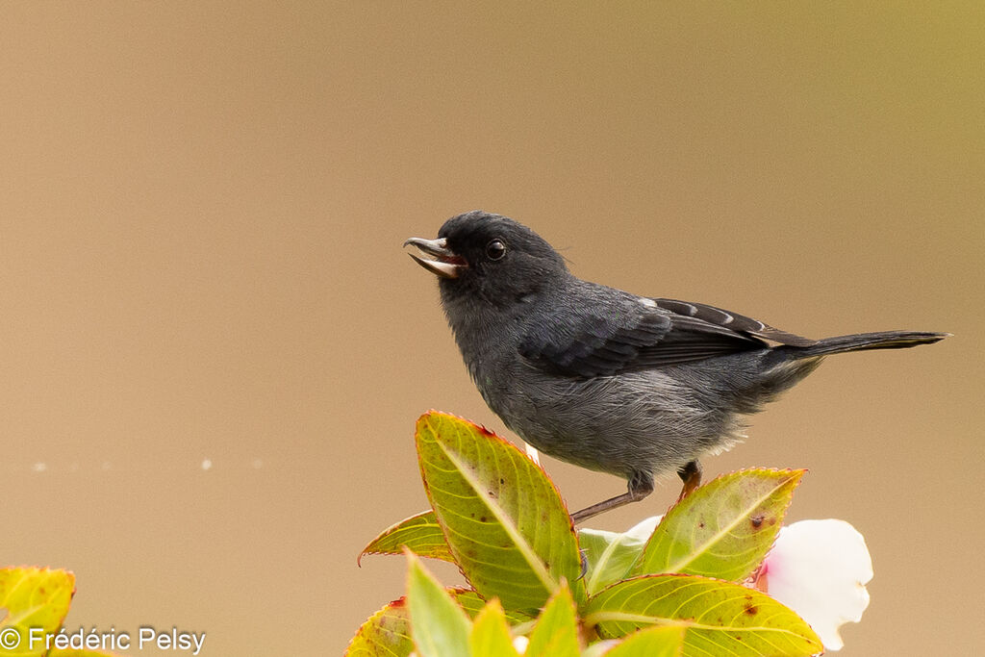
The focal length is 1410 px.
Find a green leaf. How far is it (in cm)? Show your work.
Position in the image: (497, 512)
Edge pixels: (426, 414), (578, 599)
Apparent span = sqrt((578 - 426)^2 + (599 - 414)^2) = 239 px
Real span ≈ 5.3 cm
Distance from the camera = focal length * real span / apparent span = 1410 * 5.3 / 239 = 31.3 cm
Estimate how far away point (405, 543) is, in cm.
33.7
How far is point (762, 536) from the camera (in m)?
0.313
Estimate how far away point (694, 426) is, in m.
0.464
